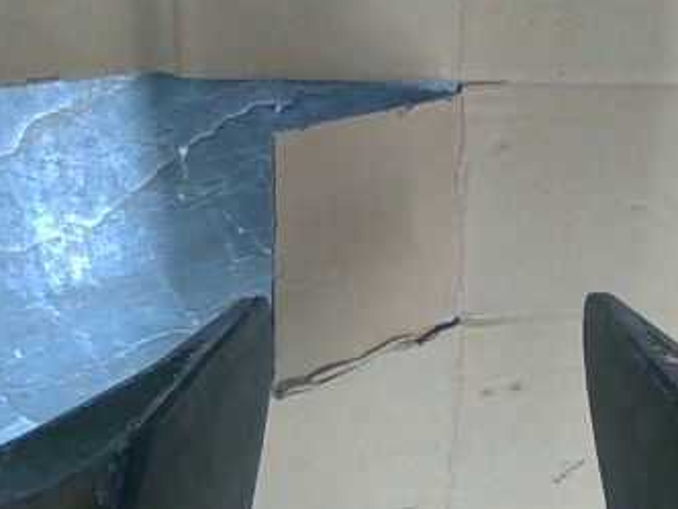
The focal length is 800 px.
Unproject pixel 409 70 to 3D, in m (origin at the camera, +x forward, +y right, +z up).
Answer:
(0.174, 0.016, 0.041)

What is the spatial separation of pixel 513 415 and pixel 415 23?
0.350 feet

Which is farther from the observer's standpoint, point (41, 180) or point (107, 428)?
point (41, 180)

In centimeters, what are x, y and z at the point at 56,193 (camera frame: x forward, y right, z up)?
(17.4, -5.9, 1.3)

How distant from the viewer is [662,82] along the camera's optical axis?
0.183m

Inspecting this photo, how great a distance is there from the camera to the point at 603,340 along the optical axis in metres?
0.126

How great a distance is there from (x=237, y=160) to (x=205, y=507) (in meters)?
0.088

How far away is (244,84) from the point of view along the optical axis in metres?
0.171

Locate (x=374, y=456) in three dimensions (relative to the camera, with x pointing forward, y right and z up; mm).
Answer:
(210, 10, -52)

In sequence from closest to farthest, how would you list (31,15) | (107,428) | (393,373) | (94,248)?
(107,428) → (31,15) → (94,248) → (393,373)

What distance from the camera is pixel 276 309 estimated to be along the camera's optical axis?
191 mm

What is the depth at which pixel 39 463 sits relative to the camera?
0.268ft

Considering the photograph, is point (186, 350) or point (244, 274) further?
point (244, 274)

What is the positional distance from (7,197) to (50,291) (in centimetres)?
2.3

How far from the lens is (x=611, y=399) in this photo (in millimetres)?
120

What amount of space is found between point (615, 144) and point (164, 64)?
106mm

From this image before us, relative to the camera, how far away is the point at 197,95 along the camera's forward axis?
17.0cm

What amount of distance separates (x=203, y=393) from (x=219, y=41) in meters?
0.087

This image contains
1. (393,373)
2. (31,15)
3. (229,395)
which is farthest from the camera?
(393,373)

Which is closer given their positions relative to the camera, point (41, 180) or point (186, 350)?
point (186, 350)

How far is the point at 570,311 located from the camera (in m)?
0.203

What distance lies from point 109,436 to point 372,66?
0.107 meters

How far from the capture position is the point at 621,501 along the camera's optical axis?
0.117 meters
